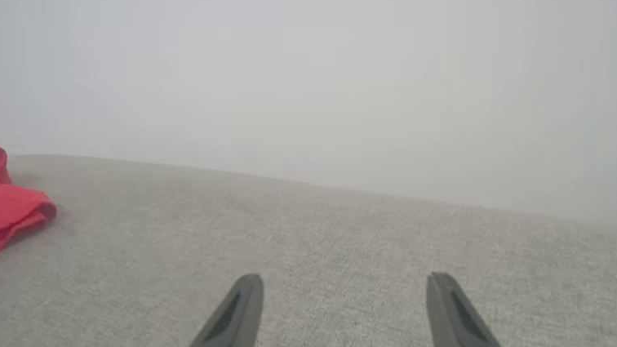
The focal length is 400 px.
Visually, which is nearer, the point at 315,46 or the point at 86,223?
the point at 86,223

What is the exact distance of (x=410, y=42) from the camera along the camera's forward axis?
388mm

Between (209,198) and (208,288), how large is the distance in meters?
0.113

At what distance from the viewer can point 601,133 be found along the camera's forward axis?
13.64 inches

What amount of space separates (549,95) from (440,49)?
105 mm

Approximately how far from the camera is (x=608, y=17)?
1.033 ft

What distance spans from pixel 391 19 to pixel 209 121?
258mm

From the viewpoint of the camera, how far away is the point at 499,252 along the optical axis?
0.218 m

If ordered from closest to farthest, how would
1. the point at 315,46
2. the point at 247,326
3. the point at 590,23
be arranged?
the point at 247,326, the point at 590,23, the point at 315,46

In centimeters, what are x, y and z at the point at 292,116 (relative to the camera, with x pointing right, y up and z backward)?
(-1.9, 6.4, -47.4)

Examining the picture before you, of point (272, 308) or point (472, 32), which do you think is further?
point (472, 32)

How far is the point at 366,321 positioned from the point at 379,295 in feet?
0.059

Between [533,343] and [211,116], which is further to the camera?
[211,116]

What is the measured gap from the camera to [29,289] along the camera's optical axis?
0.775 feet

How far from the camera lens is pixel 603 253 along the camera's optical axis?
0.210 m

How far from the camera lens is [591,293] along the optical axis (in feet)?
0.600

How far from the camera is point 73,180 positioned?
0.387m

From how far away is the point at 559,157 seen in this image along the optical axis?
36.9cm

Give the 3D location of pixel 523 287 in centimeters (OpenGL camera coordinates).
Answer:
(10.7, -5.7, -19.1)

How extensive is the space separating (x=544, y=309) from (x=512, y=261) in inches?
1.47

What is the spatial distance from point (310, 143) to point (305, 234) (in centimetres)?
23.4

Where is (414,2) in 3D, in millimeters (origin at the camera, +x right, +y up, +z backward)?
(94, 152, -373)

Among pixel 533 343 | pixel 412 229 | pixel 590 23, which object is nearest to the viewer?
pixel 533 343
